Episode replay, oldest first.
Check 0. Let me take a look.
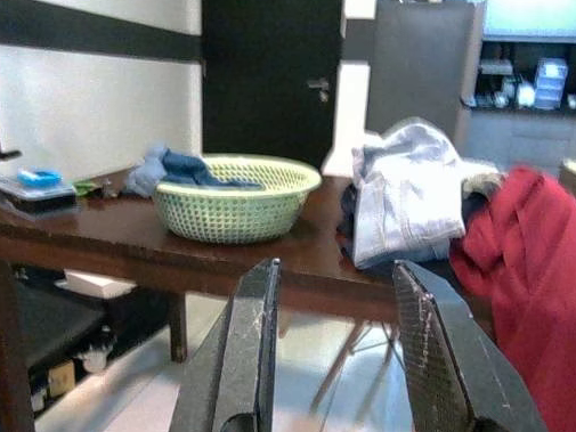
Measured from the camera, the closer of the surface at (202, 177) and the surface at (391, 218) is the surface at (391, 218).
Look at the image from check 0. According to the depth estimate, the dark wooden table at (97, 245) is 661mm from the camera.
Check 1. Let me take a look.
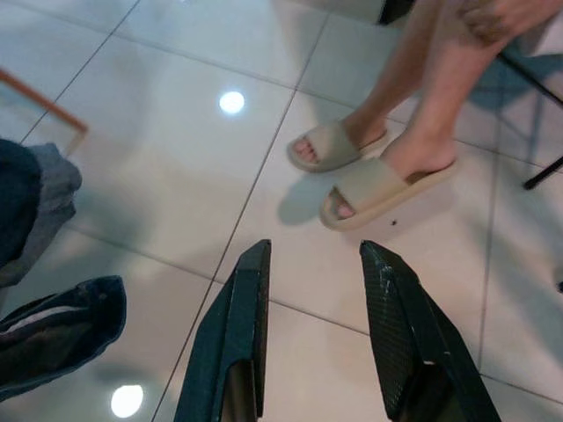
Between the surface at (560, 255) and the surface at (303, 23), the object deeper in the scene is the surface at (303, 23).
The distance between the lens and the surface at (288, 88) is 948mm.
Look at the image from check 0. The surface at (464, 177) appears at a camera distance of 555mm.
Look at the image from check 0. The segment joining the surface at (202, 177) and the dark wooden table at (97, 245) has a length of 179mm.
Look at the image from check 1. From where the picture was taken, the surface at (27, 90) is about 689mm away.
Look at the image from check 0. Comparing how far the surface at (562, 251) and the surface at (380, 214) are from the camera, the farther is the surface at (380, 214).
